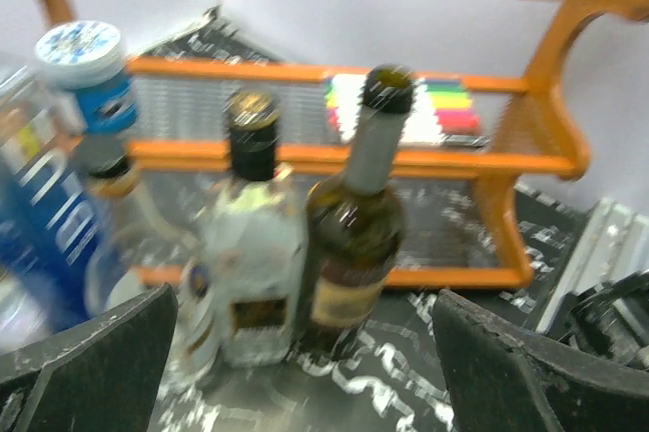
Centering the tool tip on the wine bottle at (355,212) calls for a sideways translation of 33 mm to the right.
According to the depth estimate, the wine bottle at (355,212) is 279 mm from the camera.
